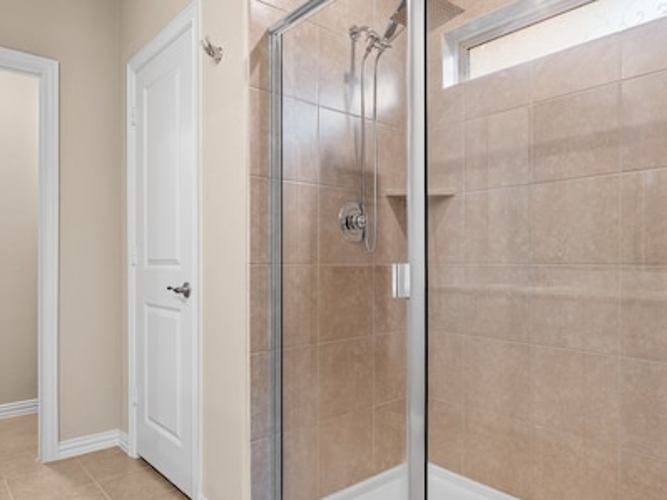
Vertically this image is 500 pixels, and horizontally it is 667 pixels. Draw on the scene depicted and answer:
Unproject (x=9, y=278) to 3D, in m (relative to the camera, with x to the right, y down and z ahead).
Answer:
(-2.23, 0.20, 3.43)

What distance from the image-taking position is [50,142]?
8.75 feet

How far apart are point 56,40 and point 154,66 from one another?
25.1 inches

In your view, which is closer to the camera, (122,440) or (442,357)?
(442,357)

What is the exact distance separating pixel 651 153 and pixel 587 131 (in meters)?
0.21

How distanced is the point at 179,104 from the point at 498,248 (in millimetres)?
1572

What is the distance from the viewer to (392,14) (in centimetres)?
151

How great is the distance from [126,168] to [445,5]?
2.04m

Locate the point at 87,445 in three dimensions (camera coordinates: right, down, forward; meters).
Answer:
(-1.36, 1.09, 2.73)

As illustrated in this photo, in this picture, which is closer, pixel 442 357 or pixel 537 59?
pixel 442 357

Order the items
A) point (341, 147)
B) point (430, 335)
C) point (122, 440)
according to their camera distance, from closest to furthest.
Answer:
point (430, 335)
point (341, 147)
point (122, 440)

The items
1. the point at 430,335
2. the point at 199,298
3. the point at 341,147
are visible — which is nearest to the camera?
the point at 430,335

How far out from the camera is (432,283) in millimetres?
1394

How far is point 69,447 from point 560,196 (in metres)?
2.73

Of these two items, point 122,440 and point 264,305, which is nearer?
point 264,305

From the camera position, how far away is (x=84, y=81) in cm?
281

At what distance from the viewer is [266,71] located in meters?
1.91

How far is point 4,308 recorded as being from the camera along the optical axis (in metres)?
3.40

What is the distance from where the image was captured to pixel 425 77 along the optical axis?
1405mm

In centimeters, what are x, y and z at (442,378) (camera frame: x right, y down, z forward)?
(33, 39, 149)

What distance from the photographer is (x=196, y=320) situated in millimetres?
2092

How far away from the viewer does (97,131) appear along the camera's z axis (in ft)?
9.35

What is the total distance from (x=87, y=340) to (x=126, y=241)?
59 centimetres
